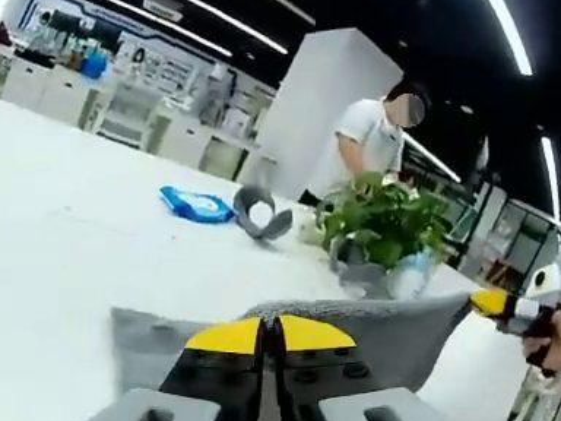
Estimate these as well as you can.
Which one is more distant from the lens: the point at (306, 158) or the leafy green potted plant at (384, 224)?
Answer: the point at (306, 158)
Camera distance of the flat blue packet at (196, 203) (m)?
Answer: approx. 0.717 meters
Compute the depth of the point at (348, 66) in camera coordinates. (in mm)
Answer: approx. 3296 millimeters
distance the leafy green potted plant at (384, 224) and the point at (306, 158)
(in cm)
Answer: approx. 266.3 centimeters
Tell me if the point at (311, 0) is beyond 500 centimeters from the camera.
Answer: no
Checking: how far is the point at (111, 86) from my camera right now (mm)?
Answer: approx. 2338 millimeters
